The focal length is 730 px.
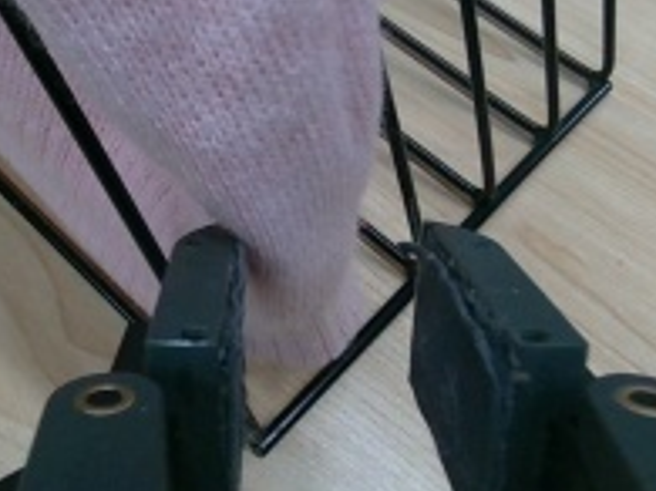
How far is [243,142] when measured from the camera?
0.354 ft

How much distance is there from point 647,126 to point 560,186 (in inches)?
1.55

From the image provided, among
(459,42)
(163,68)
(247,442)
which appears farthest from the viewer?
(459,42)

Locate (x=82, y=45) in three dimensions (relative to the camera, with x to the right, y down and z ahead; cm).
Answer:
(-3.2, -2.6, 9.3)

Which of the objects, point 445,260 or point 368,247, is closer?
point 445,260

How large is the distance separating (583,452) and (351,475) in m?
0.112

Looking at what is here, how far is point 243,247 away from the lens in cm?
11.1

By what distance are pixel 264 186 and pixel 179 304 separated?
0.030m

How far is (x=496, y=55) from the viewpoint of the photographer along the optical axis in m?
0.244

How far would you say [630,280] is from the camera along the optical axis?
0.210 meters

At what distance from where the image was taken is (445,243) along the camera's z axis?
102 millimetres

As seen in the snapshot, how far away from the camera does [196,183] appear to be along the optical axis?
0.345 feet

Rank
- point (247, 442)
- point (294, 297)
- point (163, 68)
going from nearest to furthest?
point (163, 68) → point (294, 297) → point (247, 442)

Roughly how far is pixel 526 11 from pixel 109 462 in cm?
23.5

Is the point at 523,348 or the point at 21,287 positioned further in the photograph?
the point at 21,287

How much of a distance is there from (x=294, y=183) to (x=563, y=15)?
0.176 metres

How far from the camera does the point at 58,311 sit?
18.8 cm

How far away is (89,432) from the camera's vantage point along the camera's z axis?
0.063m

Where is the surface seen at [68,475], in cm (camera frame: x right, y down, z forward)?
(-2.1, 1.9, 5.8)

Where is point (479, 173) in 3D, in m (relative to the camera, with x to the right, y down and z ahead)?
(0.045, -0.022, 0.223)

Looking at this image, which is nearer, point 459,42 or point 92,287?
point 92,287

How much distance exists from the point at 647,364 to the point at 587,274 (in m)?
0.028

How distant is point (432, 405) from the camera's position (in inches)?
3.87
